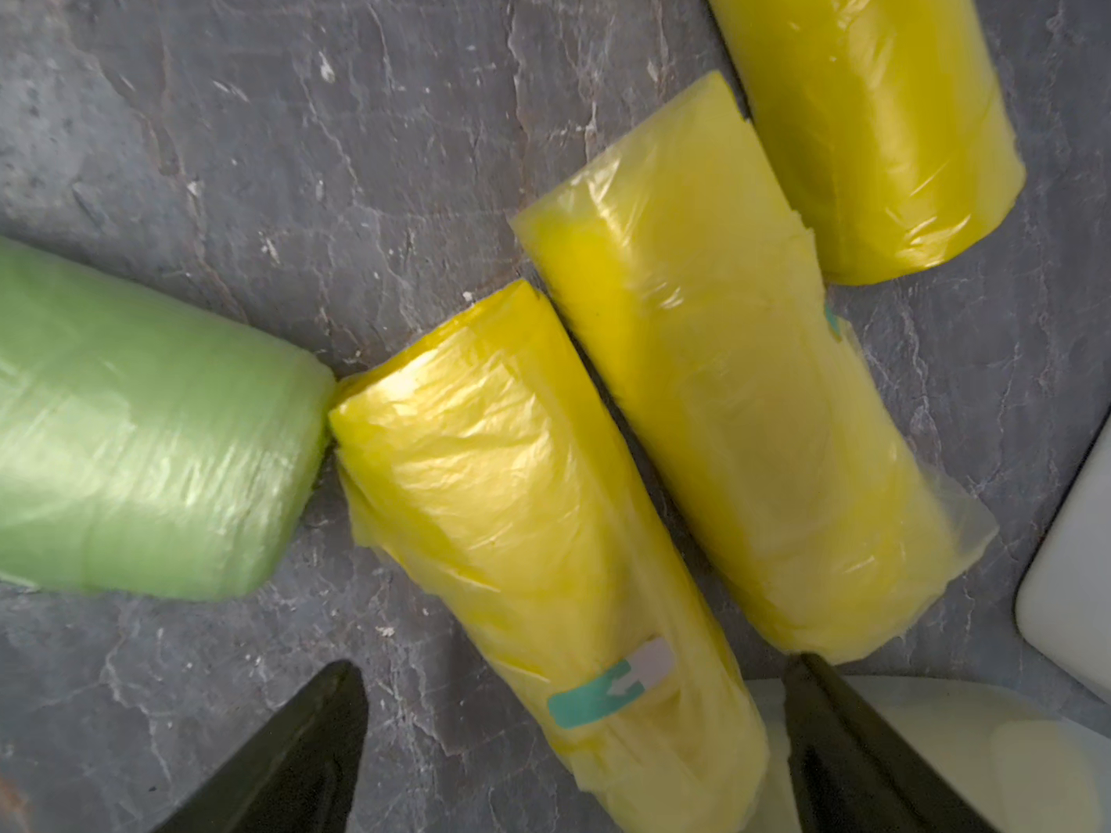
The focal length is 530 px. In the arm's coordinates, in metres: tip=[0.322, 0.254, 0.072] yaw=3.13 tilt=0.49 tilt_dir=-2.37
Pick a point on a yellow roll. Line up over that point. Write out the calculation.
Yellow roll: at (544, 566)
Where the gripper would land: (534, 632)
Gap right in the picture ≈ 0.001 m
Gap up in the picture ≈ 0.015 m
Picture right, in the arm's axes = (cos(yaw), sin(yaw)) = (cos(3.13), sin(3.13)) = (-1.000, 0.012)
Picture up, in the arm's axes = (-sin(yaw), cos(yaw)) = (-0.012, -1.000)
Move = gap right × picture right + gap up × picture up = 0.001 × (-1.000, 0.012) + 0.015 × (-0.012, -1.000) = (-0.001, -0.015) m
Goal = tip + move = (0.322, 0.254) + (-0.001, -0.015) = (0.321, 0.239) m
Length of the move = √((-0.001)² + (-0.015)²) = 0.015 m
Lined up before the move (within 0.02 m)? 0.015 < 0.02, so yes
